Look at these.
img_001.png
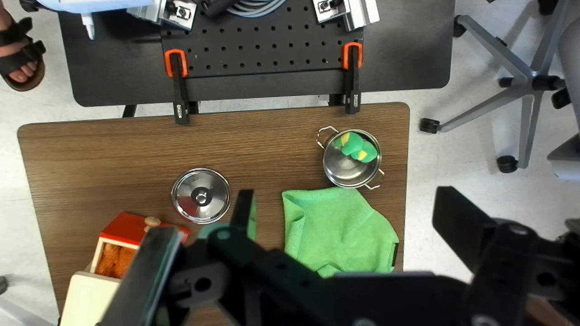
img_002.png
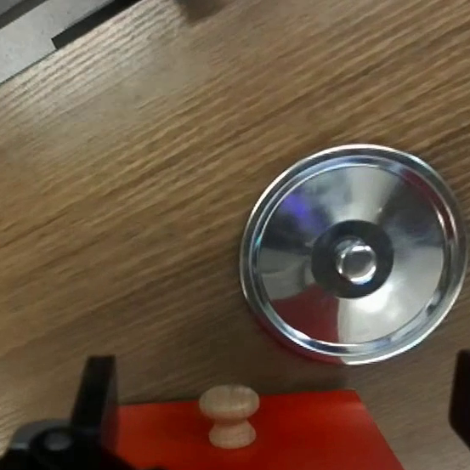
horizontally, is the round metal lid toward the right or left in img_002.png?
right
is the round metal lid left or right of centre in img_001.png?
left
